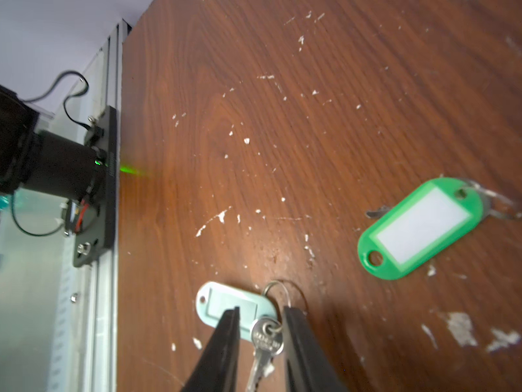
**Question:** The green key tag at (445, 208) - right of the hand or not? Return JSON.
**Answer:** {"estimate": true}

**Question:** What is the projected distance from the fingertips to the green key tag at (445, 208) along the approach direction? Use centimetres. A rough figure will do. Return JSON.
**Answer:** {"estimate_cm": 1}

